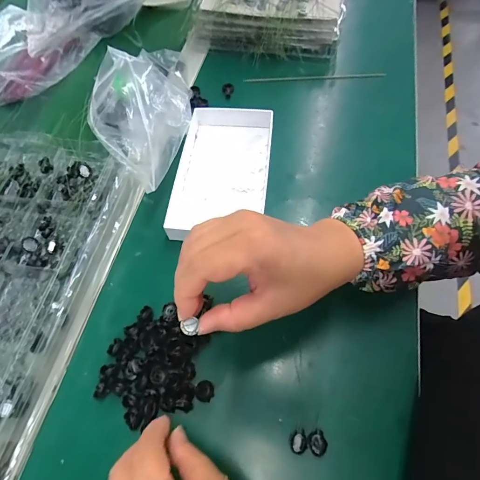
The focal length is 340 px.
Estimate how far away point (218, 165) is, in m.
0.37
